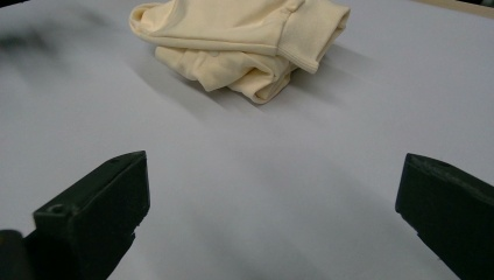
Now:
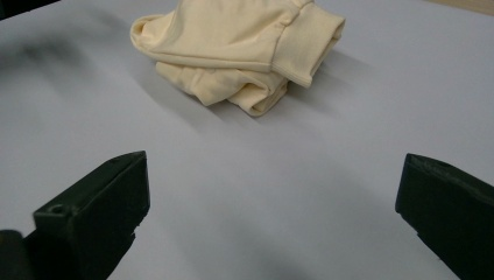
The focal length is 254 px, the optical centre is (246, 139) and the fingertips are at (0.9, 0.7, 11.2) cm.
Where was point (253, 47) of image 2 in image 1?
[259, 30]
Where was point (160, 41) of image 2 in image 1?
[160, 27]
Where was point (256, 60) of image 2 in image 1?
[262, 42]
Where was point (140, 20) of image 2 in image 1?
[140, 7]
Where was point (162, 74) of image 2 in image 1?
[162, 59]
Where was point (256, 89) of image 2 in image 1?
[261, 74]
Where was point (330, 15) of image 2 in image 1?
[335, 5]
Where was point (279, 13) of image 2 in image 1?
[284, 0]
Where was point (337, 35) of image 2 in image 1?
[342, 25]
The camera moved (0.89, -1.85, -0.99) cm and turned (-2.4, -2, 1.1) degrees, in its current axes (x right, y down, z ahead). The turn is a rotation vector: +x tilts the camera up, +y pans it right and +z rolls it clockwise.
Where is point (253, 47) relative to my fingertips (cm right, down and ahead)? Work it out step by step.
In image 1: (259, 30)
Lens distortion: small
Corrected for the turn = (259, 30) rotated by (2.4, 2, -1.1) degrees = (266, 17)
Shift in y = 17 − 47 = -30 px
Pixels from centre = 17 − 139 = -122 px
Depth = (focal length × move down − pixels from centre × move ahead) ÷ shift = (254 × (-1.85) − (-122) × (-0.99)) ÷ (-30) = (-469.9 − 120.78) ÷ (-30) = -590.68 ÷ (-30) = 19.7 cm
Right of the camera = (x − centre x) × depth ÷ focal length = (253 − 246) × 19.7 ÷ 254 = 0.5 cm
Down from the camera = (y − centre y) × depth ÷ focal length = (47 − 139) × 19.7 ÷ 254 = -7.1 cm
From the fingertips = (right, down, depth) − fingertips = (0.5, -7.1, 19.7) − (0.9, 0.7, 11.2) = (-0.4, -7.8, 8.5) cm
Between the fingers? no
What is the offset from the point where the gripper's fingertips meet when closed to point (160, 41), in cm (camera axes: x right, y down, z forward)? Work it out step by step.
In image 1: (160, 27)
Lens distortion: small
Corrected for the turn = (160, 27) rotated by (2.4, 2, -1.1) degrees = (166, 17)
Shift in y = 17 − 41 = -24 px
Pixels from centre = 17 − 139 = -122 px
Depth = (focal length × move down − pixels from centre × move ahead) ÷ shift = (254 × (-1.85) − (-122) × (-0.99)) ÷ (-24) = (-469.9 − 120.78) ÷ (-24) = -590.68 ÷ (-24) = 24.6 cm
Right of the camera = (x − centre x) × depth ÷ focal length = (160 − 246) × 24.6 ÷ 254 = -8.3 cm
Down from the camera = (y − centre y) × depth ÷ focal length = (41 − 139) × 24.6 ÷ 254 = -9.5 cm
From the fingertips = (right, down, depth) − fingertips = (-8.3, -9.5, 24.6) − (0.9, 0.7, 11.2) = (-9.2, -10.2, 13.4) cm
Between the fingers? no
